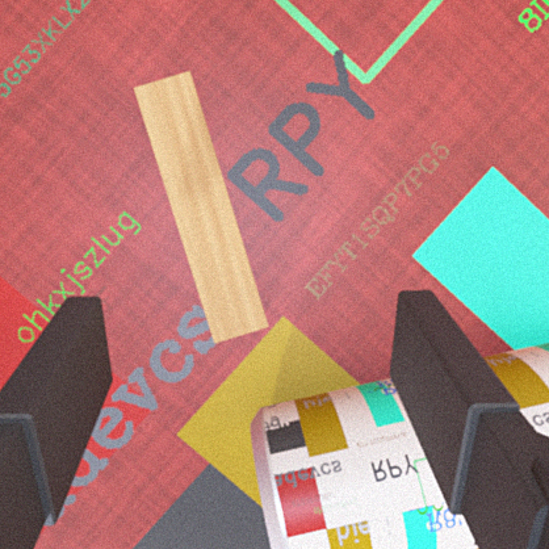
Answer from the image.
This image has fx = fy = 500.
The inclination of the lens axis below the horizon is 83°.
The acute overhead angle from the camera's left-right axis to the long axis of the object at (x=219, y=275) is 73°.
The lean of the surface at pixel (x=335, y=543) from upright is 84°.
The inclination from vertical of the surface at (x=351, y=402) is 12°.
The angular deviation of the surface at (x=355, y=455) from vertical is 51°.
